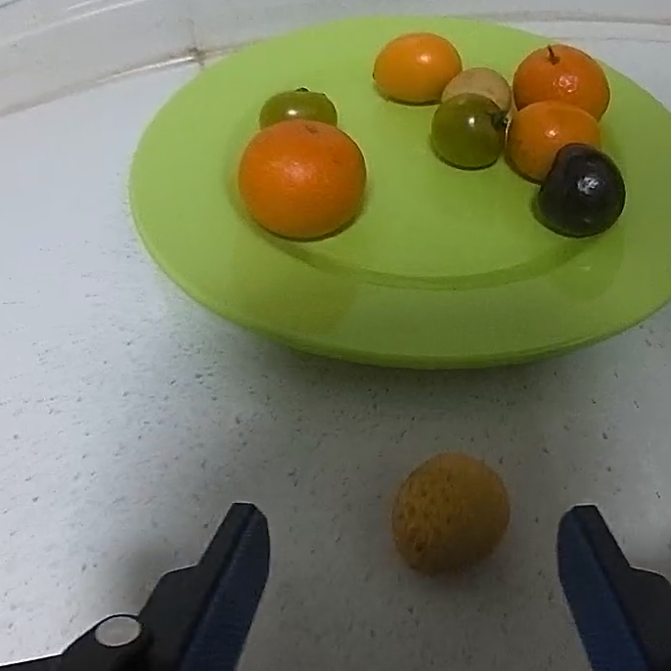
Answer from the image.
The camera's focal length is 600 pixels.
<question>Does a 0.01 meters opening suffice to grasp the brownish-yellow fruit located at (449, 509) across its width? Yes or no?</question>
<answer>No</answer>
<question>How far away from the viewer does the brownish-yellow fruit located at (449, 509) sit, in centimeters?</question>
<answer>12.3 centimeters</answer>
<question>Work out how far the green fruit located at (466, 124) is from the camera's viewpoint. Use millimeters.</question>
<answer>203 millimeters</answer>
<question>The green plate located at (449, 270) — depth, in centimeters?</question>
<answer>18.7 centimeters</answer>
